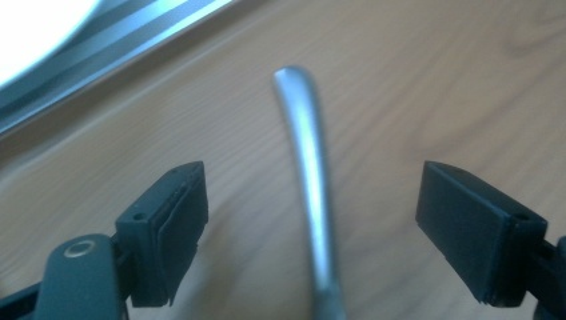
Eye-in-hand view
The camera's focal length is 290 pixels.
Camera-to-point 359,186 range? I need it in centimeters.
13.4
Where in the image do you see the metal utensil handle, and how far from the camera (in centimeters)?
307,166, 13.6 centimeters
